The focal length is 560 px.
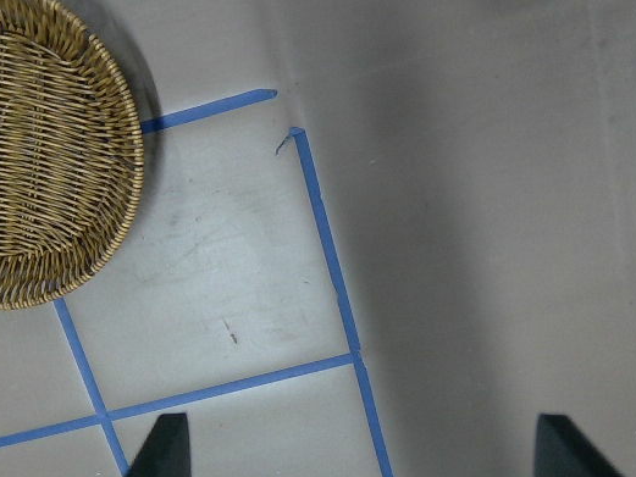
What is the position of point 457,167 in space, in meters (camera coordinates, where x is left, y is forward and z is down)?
(-0.112, 0.458, -0.057)

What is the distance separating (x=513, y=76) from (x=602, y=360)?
260 millimetres

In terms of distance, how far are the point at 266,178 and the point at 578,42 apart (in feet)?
0.862

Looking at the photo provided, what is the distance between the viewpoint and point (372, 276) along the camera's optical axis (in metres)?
0.476

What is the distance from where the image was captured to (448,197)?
0.463 meters

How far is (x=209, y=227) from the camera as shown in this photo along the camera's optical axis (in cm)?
46.3

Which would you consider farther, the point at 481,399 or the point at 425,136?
the point at 481,399

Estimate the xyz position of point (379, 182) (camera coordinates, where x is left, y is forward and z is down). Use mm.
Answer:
(-49, 459, -45)

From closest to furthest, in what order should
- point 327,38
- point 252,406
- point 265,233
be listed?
point 327,38, point 265,233, point 252,406

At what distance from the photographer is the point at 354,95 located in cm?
44.3

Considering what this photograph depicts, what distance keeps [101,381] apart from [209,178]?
20.5 cm

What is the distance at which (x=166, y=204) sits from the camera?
0.458m

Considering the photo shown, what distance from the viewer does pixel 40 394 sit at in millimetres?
493

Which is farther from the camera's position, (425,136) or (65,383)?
(65,383)

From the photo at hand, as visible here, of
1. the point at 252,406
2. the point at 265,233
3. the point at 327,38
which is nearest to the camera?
the point at 327,38

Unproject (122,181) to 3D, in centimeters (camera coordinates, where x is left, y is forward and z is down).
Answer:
(15.2, 43.6, -4.5)

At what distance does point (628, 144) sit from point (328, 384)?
1.040 feet

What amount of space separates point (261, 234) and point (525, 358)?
0.254 m

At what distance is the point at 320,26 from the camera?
430 mm

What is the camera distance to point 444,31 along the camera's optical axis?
43.3 cm

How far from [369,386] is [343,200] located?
168 mm

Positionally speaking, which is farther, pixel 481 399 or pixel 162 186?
pixel 481 399

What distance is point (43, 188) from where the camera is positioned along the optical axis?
447mm
